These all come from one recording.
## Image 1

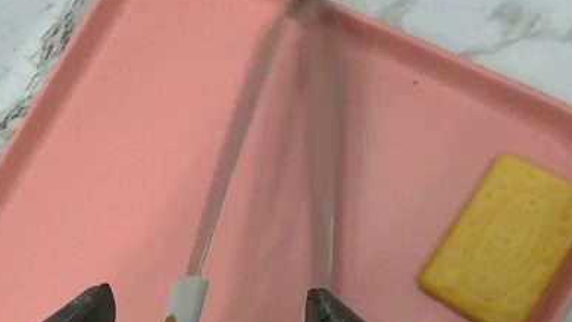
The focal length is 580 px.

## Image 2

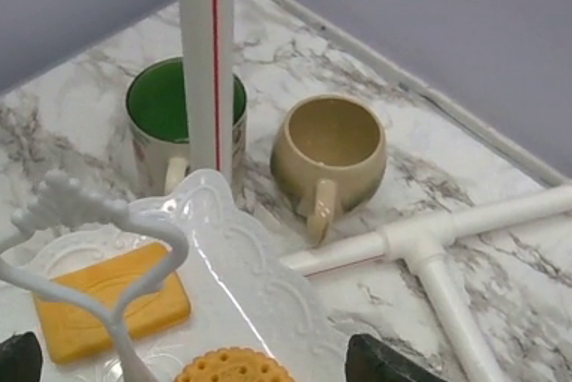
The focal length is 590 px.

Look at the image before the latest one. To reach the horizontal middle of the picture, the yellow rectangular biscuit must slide left.
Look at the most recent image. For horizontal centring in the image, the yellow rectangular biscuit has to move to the right.
